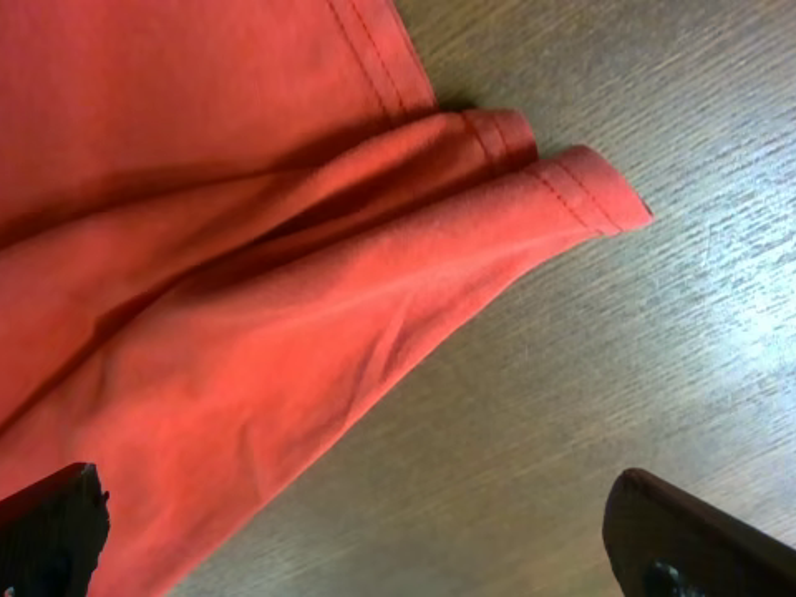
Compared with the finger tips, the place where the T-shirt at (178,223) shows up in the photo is higher.
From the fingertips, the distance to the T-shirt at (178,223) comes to 0.13 metres.
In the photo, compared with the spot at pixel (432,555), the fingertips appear higher.
